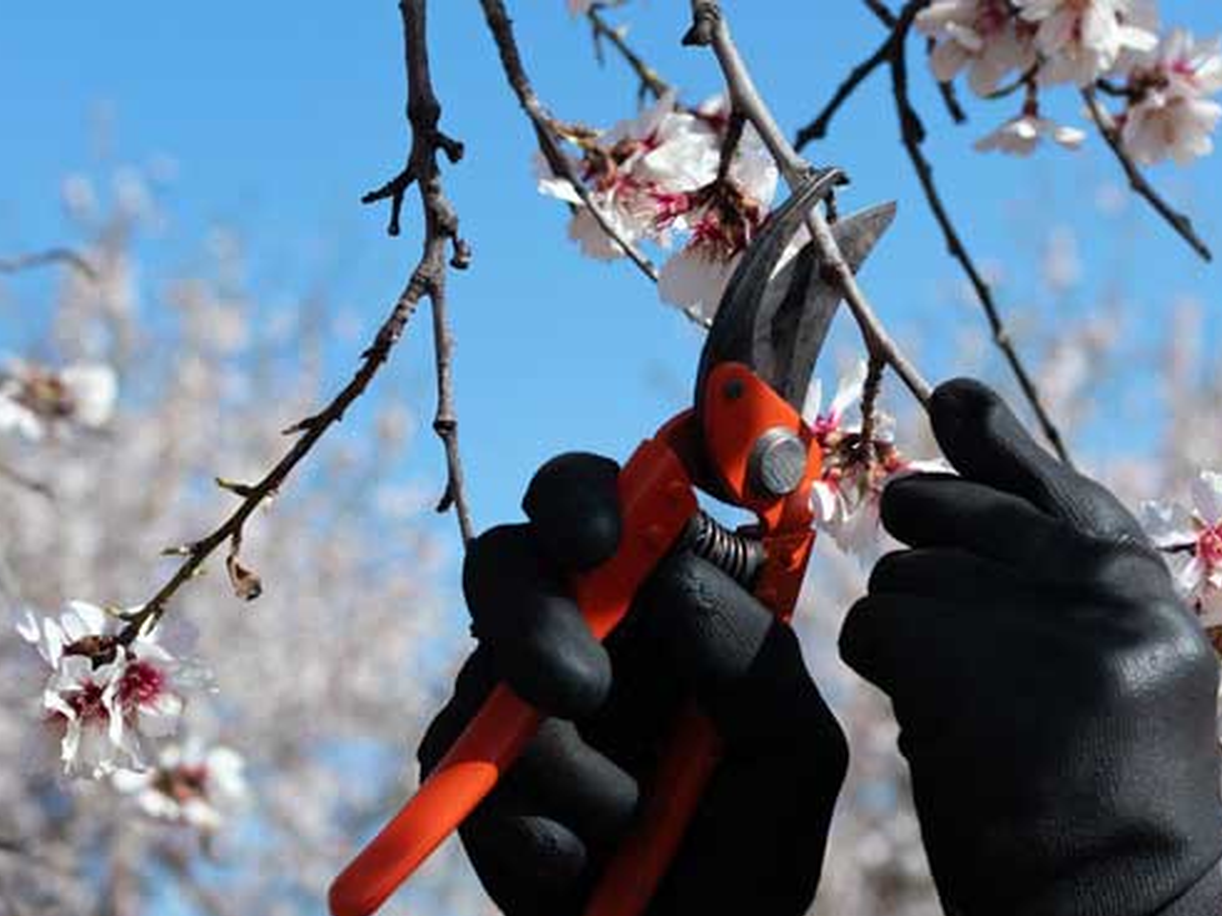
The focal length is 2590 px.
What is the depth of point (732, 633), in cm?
56.5
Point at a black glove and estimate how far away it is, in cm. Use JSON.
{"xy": [1051, 715], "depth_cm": 54.6}
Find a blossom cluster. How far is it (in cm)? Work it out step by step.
Position in the image: (670, 192)
Opposite edges: (541, 158), (760, 225)
Span in the image = √((760 − 541)² + (225 − 158)²) = 229 px
Actual span ≈ 6.0 cm
Distance = focal length × actual span ÷ span in the image = 2590 × 6.0 ÷ 229 = 67.9 cm
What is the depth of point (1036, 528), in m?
0.567
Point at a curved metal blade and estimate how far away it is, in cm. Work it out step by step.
Position in the image: (787, 294)
Opposite edges: (703, 406), (839, 172)
Span in the image = √((839 − 703)² + (406 − 172)²) = 271 px
Actual span ≈ 6.4 cm
Distance = focal length × actual span ÷ span in the image = 2590 × 6.4 ÷ 271 = 61.2 cm
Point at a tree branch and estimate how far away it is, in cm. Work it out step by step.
Position in the image: (954, 237)
Opposite edges: (904, 8), (1063, 461)
Span in the image = √((1063 − 904)² + (461 − 8)²) = 480 px
Actual span ≈ 13.6 cm
Distance = focal length × actual span ÷ span in the image = 2590 × 13.6 ÷ 480 = 73.4 cm
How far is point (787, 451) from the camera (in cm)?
59.5
